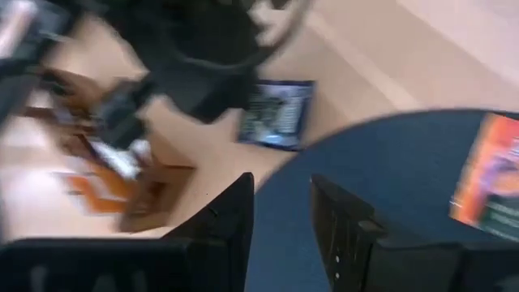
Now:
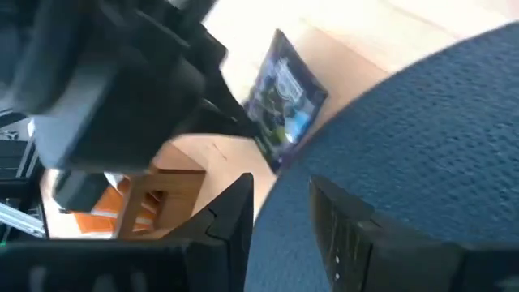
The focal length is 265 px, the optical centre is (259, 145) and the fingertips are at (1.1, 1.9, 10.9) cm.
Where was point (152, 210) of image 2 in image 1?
[150, 197]
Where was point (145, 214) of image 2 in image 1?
[145, 200]
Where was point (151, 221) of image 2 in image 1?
[148, 206]
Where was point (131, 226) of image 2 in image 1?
[133, 210]
